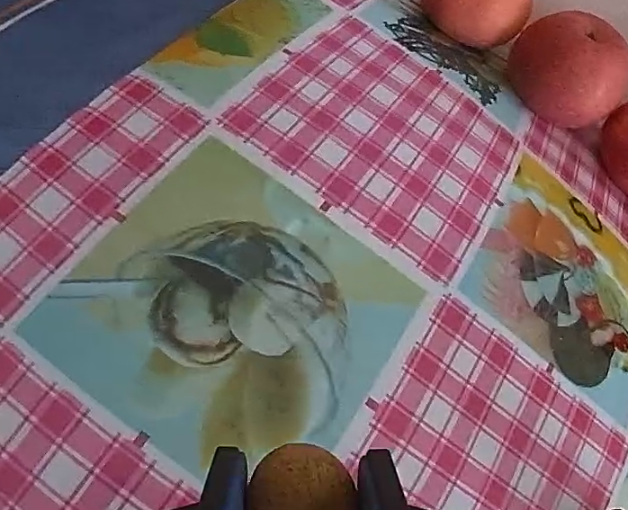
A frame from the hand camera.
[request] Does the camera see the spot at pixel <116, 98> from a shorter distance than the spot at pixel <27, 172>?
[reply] no
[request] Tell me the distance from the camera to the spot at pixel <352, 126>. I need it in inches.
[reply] 9.3 in
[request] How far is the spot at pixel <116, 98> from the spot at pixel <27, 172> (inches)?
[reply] 1.9 in
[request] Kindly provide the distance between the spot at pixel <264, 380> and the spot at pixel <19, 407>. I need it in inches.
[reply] 3.1 in
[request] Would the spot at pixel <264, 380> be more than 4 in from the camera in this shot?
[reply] yes
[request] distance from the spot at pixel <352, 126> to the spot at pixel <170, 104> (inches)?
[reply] 3.1 in
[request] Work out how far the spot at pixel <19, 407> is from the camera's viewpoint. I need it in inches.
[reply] 5.7 in
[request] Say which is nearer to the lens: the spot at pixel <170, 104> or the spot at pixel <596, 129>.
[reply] the spot at pixel <170, 104>
